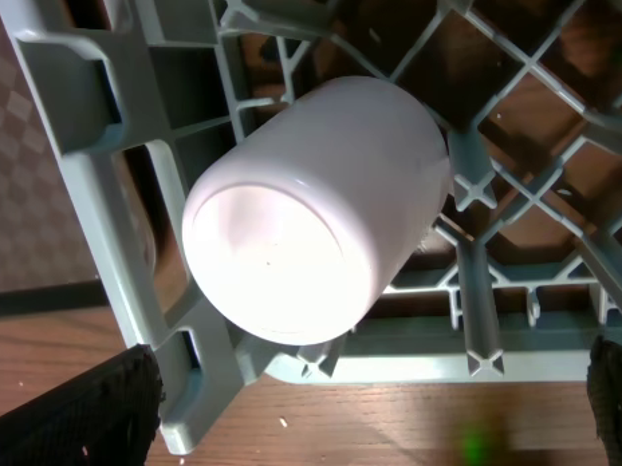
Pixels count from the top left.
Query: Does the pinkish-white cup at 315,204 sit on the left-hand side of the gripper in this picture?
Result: Yes.
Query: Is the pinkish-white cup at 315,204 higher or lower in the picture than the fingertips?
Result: Higher.
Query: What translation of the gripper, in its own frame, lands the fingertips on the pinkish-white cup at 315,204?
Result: 1.1 cm to the left / 3.3 cm up / 2.1 cm forward.
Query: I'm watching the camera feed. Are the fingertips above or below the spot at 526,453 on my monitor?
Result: Above.
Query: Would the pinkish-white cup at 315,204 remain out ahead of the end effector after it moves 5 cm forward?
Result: No.
